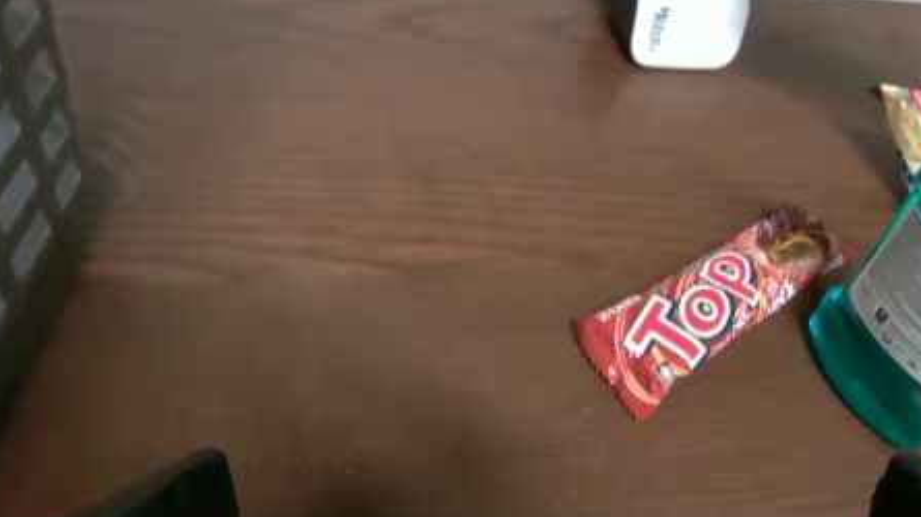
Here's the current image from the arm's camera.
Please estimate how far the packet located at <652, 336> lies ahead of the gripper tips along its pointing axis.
About 0.179 metres.
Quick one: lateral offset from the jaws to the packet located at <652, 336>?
0.046 metres to the right.
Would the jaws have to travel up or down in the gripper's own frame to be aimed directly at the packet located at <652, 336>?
Down.
